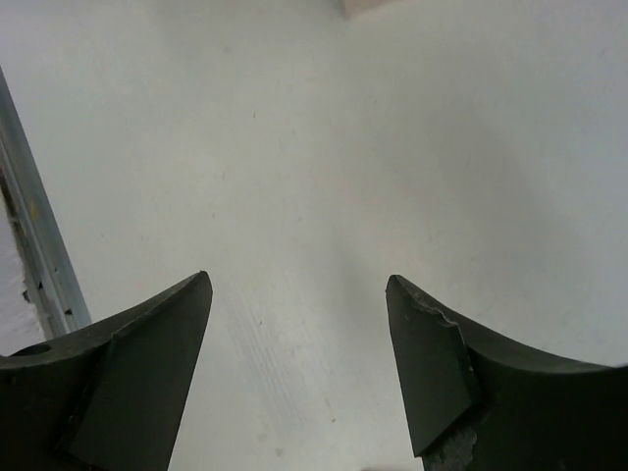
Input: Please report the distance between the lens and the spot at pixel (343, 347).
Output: 28.7 centimetres or so.
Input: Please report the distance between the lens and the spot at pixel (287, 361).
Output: 29.2 centimetres or so.
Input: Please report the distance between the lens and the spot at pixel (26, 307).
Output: 32.7 centimetres or so.
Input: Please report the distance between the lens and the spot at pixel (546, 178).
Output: 27.9 centimetres or so.
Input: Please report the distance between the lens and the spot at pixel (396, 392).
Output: 27.7 centimetres or so.
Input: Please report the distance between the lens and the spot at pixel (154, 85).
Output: 33.7 centimetres or so.
